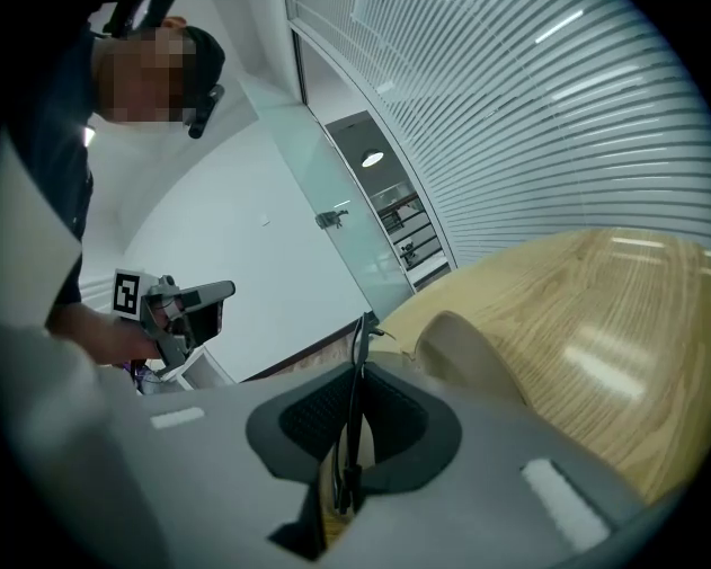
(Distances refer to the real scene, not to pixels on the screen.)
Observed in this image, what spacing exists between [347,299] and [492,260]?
4.977 ft

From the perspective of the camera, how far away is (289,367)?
1743 mm

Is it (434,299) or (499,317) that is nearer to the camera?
(499,317)

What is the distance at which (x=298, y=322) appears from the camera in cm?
173.7

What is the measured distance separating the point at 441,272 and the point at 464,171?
166.6cm

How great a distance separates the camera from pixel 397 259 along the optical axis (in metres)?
1.722

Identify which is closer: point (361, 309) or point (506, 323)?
point (506, 323)

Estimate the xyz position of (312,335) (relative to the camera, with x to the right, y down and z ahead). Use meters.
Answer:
(-0.463, 0.550, 1.777)

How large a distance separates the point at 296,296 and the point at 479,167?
1.703 meters

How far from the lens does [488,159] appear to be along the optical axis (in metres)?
0.325

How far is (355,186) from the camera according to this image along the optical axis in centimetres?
151.6

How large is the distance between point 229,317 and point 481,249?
7.367 ft

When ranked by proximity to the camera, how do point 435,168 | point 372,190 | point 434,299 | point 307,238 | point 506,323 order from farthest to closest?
point 372,190
point 307,238
point 435,168
point 434,299
point 506,323

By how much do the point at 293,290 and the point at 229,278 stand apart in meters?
0.727

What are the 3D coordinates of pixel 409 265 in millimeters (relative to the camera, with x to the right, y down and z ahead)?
(700, -247, 2124)

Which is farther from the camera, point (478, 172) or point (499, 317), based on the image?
point (478, 172)

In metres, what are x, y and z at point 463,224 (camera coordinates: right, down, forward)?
(0.417, -0.229, 0.566)

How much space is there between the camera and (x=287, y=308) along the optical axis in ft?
5.578

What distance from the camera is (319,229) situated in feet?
5.188

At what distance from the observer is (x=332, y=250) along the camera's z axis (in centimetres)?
163.6

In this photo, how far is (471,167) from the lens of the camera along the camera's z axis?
391mm

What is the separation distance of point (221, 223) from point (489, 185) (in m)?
2.114

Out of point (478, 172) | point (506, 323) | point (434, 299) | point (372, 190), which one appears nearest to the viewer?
point (506, 323)
